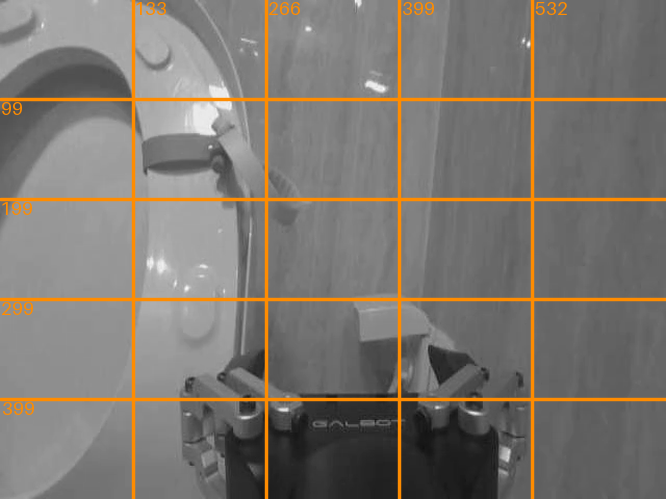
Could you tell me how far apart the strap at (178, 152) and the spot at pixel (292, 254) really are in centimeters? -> Approximately 36.9 cm.
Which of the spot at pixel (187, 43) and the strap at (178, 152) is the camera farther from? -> The spot at pixel (187, 43) is the farther one.
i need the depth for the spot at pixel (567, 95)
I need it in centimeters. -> It's roughly 36.4 cm from the lens.
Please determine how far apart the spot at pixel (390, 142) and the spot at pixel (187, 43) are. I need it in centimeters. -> Best guess: 42.4 cm.
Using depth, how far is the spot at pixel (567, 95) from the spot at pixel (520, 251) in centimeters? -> Close to 14.0 cm.
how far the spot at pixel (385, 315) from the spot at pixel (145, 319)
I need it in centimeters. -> My estimate is 35.2 cm.
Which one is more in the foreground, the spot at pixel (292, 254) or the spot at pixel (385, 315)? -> Should be the spot at pixel (385, 315).
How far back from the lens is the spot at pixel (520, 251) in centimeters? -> The spot at pixel (520, 251) sits about 41.0 cm away.
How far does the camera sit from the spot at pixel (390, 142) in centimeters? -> Estimated at 68.5 cm.
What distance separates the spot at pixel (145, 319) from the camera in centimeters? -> The spot at pixel (145, 319) sits about 26.9 cm away.
